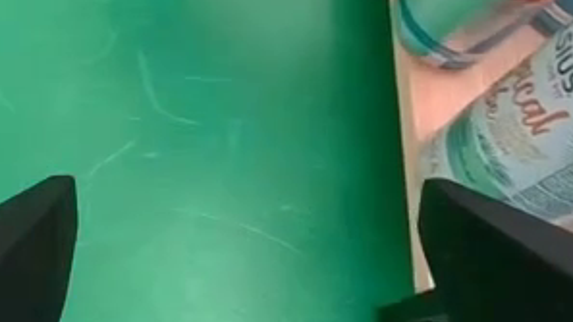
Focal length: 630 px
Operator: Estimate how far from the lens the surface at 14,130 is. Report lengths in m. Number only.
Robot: 0.285
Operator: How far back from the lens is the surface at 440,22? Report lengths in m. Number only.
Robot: 0.290
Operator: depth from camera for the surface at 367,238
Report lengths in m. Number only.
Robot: 0.327
